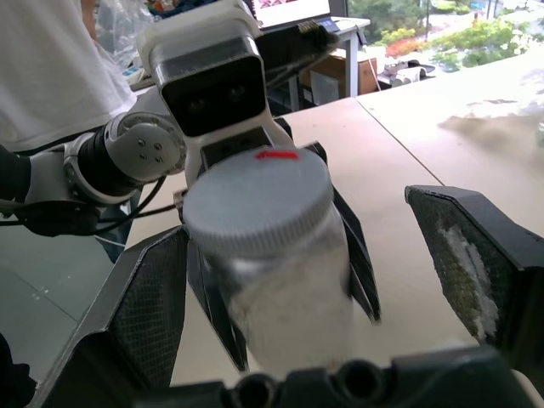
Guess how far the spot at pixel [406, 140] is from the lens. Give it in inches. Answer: Approx. 19.2 inches.
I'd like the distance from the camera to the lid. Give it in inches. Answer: Approx. 3.7 inches.
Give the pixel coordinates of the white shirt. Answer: [50, 67]
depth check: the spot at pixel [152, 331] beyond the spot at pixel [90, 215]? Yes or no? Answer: No.
